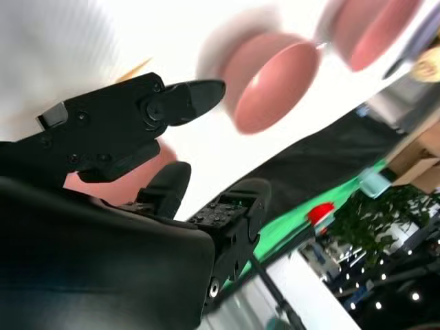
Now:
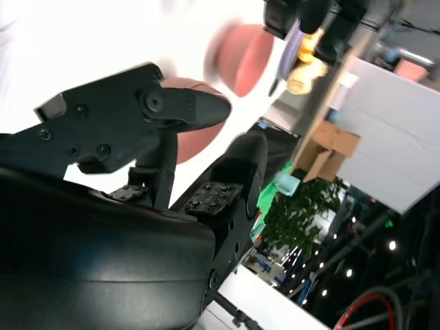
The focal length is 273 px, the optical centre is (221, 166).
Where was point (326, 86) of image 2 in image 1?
out of view
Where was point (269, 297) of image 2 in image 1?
[317, 292]
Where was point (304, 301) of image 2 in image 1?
[353, 307]
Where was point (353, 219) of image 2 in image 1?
[438, 242]
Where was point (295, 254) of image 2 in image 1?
[356, 255]
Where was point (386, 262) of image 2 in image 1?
out of view
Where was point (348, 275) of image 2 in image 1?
[414, 298]
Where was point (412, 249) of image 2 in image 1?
out of view
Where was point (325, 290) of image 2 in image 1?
[379, 303]
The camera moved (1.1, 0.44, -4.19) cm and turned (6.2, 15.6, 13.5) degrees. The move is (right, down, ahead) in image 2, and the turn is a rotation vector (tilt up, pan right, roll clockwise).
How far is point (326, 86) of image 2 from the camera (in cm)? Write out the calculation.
In image 1: out of view, so can't triangulate
Depth ≈ 178.5 cm
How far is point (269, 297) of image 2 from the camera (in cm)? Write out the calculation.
In image 1: (317, 292)
Lens distortion: small
Without the rotation = (317, 292) rotated by (-6.2, -15.6, -13.5) degrees = (271, 302)
Parallax in y = 302 - 297 = 5 px, too small to triangulate
Depth ≈ 191.4 cm
